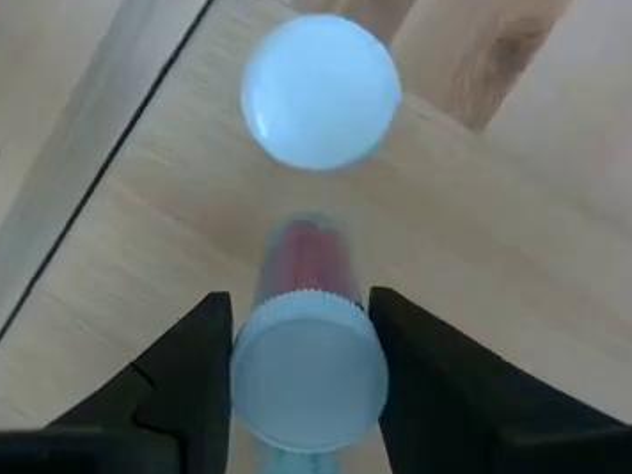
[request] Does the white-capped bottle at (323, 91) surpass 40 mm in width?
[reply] No
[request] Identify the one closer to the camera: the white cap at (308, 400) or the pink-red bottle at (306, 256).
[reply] The white cap
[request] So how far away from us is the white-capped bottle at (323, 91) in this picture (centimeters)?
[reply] 9.7 cm
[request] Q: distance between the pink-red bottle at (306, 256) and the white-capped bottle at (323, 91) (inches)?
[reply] 1.3 in
